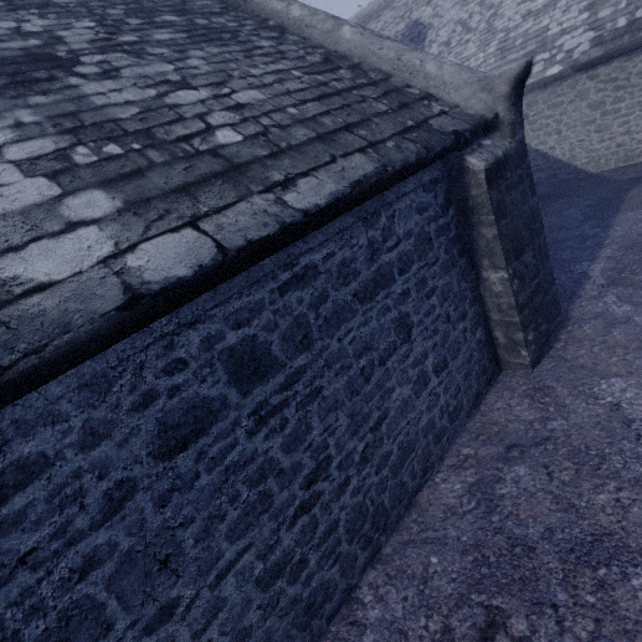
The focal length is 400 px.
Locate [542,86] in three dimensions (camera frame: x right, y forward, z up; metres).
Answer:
(6.14, 11.28, 6.58)

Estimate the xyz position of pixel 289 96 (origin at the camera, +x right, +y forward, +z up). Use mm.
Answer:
(-319, 3879, 2251)

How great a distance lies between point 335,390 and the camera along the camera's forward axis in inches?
124

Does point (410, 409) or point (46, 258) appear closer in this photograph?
point (46, 258)

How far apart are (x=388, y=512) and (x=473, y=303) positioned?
2.44 m

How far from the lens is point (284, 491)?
2827 mm

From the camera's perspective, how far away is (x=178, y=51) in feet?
13.3

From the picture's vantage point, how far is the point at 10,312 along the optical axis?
1.74 metres

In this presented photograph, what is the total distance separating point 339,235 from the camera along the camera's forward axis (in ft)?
10.4

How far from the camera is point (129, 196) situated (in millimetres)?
2436

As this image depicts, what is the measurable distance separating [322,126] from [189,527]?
336cm

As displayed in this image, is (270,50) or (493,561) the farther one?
(270,50)

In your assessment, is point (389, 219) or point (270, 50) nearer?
point (389, 219)

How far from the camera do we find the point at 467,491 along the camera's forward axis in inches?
149

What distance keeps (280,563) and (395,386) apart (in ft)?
5.54

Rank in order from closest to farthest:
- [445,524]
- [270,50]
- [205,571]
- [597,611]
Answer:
[205,571] < [597,611] < [445,524] < [270,50]

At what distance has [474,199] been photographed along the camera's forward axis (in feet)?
14.0

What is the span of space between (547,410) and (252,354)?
333 cm

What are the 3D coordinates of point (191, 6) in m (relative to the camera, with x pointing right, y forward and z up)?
(-1.74, 5.08, 4.22)

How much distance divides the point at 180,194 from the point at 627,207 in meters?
9.34

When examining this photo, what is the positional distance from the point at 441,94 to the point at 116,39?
3.60 metres

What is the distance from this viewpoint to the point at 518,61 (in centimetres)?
428

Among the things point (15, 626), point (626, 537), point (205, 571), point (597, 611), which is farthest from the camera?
point (626, 537)
